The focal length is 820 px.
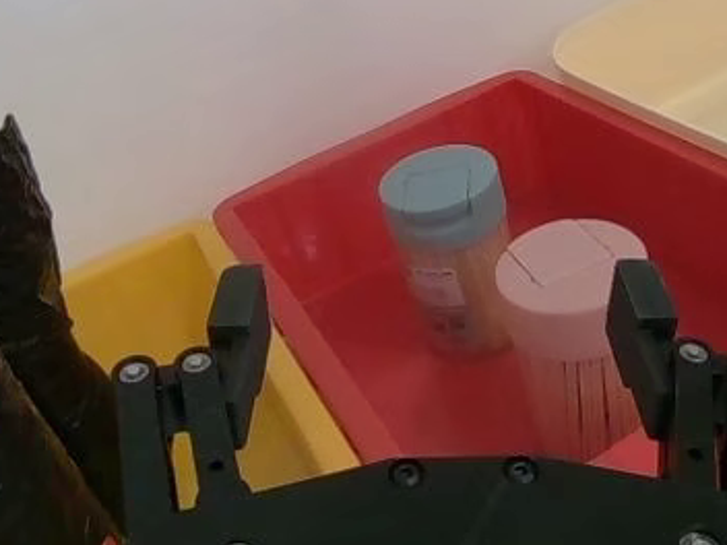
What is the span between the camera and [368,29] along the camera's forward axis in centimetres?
44.6

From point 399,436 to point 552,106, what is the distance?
0.643 feet

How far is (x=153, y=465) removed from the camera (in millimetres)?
141

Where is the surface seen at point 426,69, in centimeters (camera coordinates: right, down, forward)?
(3.7, -12.0, 47.1)

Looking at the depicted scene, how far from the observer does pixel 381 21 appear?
447mm

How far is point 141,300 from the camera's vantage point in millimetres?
408

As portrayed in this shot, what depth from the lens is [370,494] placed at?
118 mm

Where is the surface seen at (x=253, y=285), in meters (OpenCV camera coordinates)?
(-0.022, 0.002, 0.169)

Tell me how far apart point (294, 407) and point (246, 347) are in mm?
120

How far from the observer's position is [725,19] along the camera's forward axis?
1.684 feet

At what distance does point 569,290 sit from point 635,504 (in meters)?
0.153

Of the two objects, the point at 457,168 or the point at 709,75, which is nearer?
the point at 457,168

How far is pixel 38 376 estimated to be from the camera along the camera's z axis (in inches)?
10.37

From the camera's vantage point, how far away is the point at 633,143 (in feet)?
1.230

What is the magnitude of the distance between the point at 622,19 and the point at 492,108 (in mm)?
114

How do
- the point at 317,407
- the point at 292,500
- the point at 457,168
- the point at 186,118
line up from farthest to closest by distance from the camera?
the point at 186,118
the point at 457,168
the point at 317,407
the point at 292,500

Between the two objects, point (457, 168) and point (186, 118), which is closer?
point (457, 168)

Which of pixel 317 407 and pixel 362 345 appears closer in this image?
pixel 317 407

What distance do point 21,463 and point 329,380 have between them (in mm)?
107

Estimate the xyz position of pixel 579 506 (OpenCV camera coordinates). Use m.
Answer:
(0.030, 0.032, 0.113)

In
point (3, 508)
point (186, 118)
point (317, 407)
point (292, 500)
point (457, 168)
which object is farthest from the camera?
point (186, 118)

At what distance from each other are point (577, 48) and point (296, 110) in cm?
17.5

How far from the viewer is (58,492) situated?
22.1 centimetres
